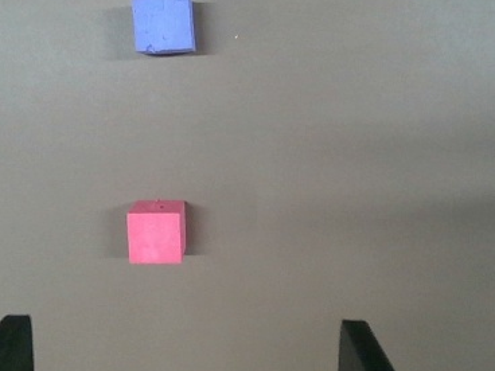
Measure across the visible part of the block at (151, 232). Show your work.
Actual size ≈ 6.4 cm
Edge pixels: (128, 232), (184, 232)
Apparent size = 184 - 128 = 56 px
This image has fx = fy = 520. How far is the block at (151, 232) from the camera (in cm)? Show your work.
Depth = focal length * actual size / apparent size = 520 * 6.4 / 56 = 59.4 cm
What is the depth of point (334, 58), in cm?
61.6
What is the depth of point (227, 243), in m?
0.650
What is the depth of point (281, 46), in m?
0.616
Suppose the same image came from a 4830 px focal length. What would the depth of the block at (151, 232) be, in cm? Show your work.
Depth = focal length * actual size / apparent size = 4830 * 6.4 / 56 = 552.0 cm
